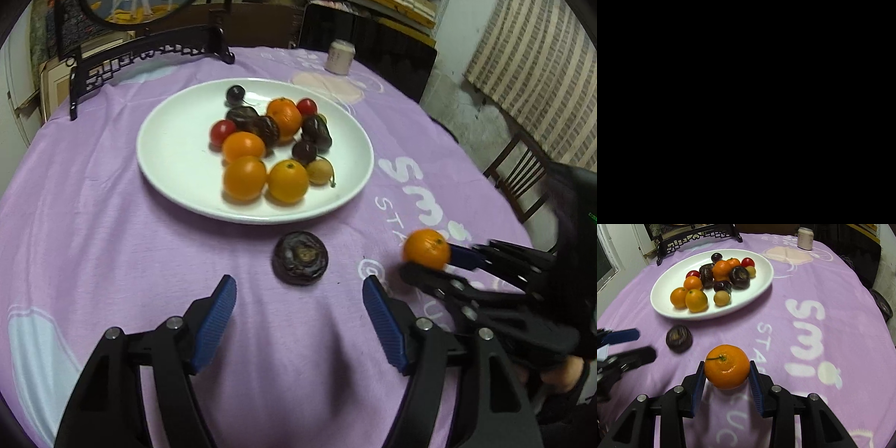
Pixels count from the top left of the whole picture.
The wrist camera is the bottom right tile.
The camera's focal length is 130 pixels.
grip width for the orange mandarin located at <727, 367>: 38 mm
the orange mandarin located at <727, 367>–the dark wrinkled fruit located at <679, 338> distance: 98 mm
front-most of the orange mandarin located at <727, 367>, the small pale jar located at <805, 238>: the orange mandarin
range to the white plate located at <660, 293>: 245 mm
